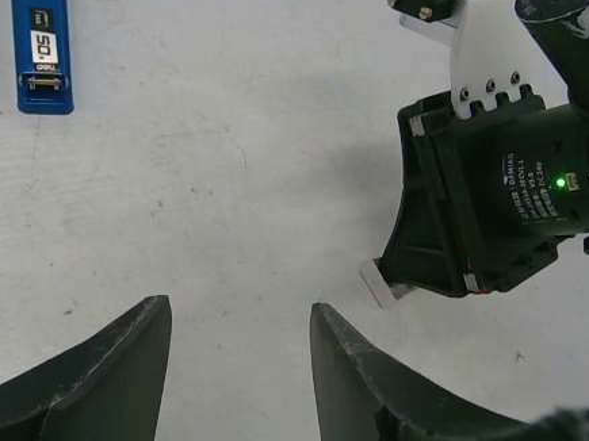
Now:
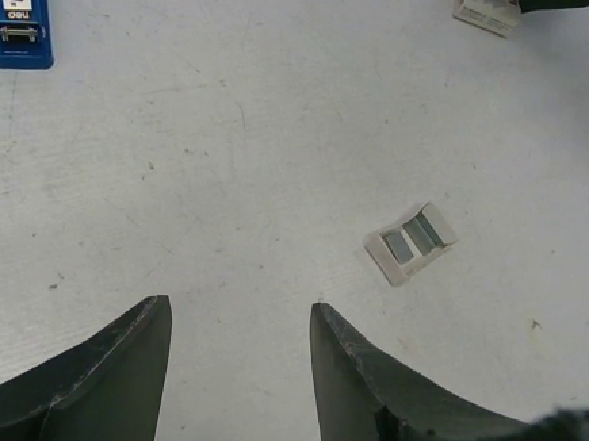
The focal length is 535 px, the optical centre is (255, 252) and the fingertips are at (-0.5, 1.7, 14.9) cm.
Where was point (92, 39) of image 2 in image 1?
[109, 88]
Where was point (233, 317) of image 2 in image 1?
[233, 343]
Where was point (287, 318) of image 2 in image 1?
[284, 346]
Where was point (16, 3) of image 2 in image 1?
[44, 57]
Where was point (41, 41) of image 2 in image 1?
[63, 89]
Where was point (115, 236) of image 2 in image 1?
[126, 266]
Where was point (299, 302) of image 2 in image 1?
[294, 331]
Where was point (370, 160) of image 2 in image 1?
[362, 199]
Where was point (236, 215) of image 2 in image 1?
[237, 250]
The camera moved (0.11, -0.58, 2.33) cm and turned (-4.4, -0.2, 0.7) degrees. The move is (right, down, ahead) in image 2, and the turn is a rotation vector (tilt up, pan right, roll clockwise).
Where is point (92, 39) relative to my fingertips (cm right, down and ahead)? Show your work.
Match in image 1: (109, 88)
Lens distortion: small
Corrected for the turn = (109, 88) rotated by (4.4, 0.2, -0.7) degrees = (105, 44)
Shift in x = 105 - 92 = 13 px
Pixels from centre = 105 - 255 = -150 px
Depth = (focal length × move right - pixels from centre × move ahead) / shift = (535 × 0.11 - (-150) × 2.33) / 13 = (58.85 - (-349.5)) / 13 = 408.35 / 13 = 31.4 cm
Right of the camera = (x - centre x) × depth / focal length = (92 - 255) × 31.4 / 535 = -9.6 cm
Down from the camera = (y - centre y) × depth / focal length = (39 - 252) × 31.4 / 535 = -12.5 cm
Offset = (right, down, depth) - fingertips = (-9.6, -12.5, 31.4) - (-0.5, 1.7, 14.9) = (-9.1, -14.2, 16.5) cm
Would closing now pinch that exact spot? no
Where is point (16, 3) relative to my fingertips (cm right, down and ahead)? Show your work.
Match in image 1: (44, 57)
Lens distortion: small
Corrected for the turn = (44, 57) rotated by (4.4, 0.2, -0.7) degrees = (37, 12)
Shift in x = 37 - 16 = 21 px
Pixels from centre = 37 - 255 = -218 px
Depth = (focal length × move right - pixels from centre × move ahead) / shift = (535 × 0.11 - (-218) × 2.33) / 21 = (58.85 - (-507.94)) / 21 = 566.79 / 21 = 27.0 cm
Right of the camera ≈ -12.2 cm
Down from the camera ≈ -12.8 cm
Offset = (right, down, depth) - fingertips = (-12.2, -12.8, 27.0) - (-0.5, 1.7, 14.9) = (-11.7, -14.5, 12.1) cm
Would closing now pinch that exact spot? no
